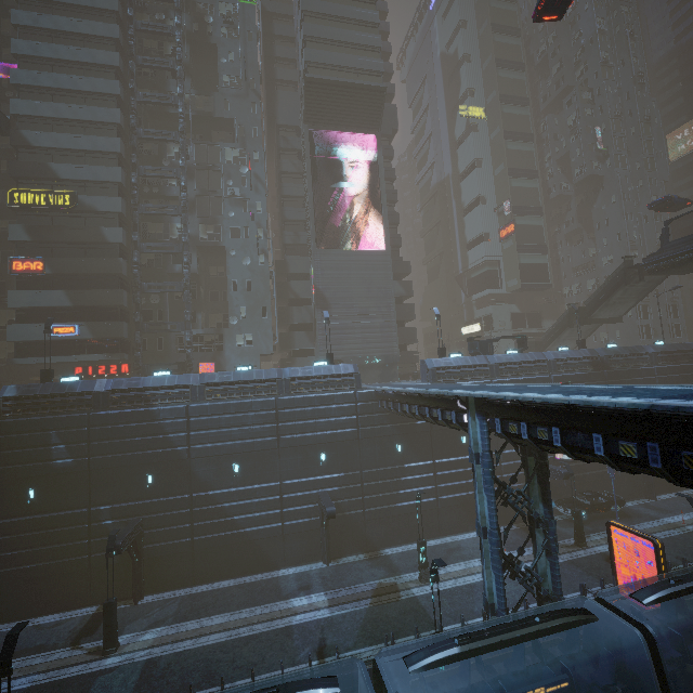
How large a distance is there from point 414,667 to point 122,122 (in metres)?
46.6

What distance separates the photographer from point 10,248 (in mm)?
33250

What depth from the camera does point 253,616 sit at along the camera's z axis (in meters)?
19.6

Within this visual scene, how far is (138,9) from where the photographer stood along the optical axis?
38.2 meters

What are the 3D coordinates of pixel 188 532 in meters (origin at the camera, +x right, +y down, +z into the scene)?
(-10.50, 12.38, 23.09)

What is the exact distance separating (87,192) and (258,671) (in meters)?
39.8

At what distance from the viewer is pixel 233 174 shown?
127 feet

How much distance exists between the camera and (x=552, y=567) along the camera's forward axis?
1414 cm

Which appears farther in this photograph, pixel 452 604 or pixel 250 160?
pixel 250 160

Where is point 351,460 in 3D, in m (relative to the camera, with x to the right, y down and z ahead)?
(0.37, 8.65, 26.23)

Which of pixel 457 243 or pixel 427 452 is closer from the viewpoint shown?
pixel 427 452

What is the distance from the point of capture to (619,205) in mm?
53469

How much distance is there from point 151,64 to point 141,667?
4990cm

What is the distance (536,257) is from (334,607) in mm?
52400

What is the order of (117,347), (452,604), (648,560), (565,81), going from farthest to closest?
(565,81) → (117,347) → (648,560) → (452,604)

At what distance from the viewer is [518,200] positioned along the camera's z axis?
52719 millimetres

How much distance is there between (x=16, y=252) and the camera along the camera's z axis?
31.0 meters

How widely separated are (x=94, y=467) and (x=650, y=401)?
2793 centimetres

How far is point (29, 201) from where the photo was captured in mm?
31141

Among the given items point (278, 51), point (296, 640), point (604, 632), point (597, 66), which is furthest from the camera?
point (597, 66)

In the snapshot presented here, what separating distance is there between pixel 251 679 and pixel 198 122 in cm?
4870

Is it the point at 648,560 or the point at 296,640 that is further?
the point at 648,560

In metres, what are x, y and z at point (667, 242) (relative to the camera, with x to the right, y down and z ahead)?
(26.71, -8.69, 28.83)
